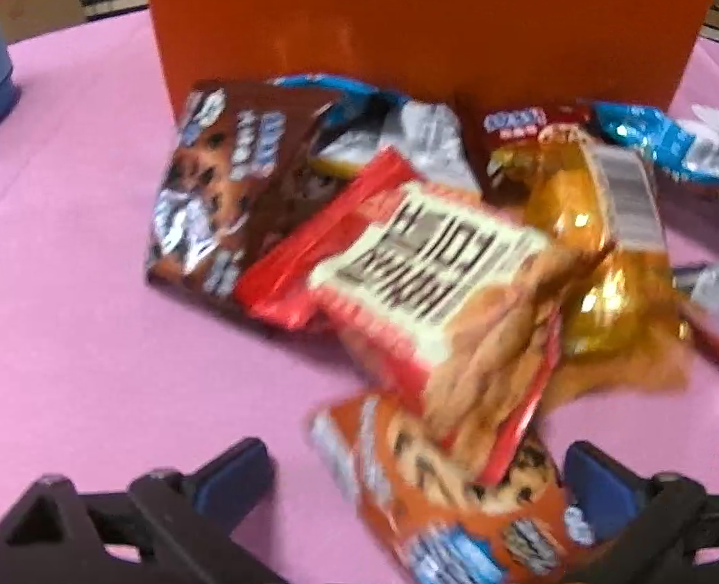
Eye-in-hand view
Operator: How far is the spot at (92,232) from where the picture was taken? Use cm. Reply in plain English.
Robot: Estimated at 22.8 centimeters.
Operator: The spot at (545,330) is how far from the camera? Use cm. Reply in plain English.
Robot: Its depth is about 14.0 centimeters.
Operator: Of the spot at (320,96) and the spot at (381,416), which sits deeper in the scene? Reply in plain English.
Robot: I'd go with the spot at (320,96).
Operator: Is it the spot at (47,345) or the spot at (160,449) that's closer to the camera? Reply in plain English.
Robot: The spot at (160,449), by the look of it.
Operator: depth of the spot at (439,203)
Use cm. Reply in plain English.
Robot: Depth: 16.9 centimeters.
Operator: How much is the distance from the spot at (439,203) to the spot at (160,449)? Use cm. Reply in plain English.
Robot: About 12.6 centimeters apart.
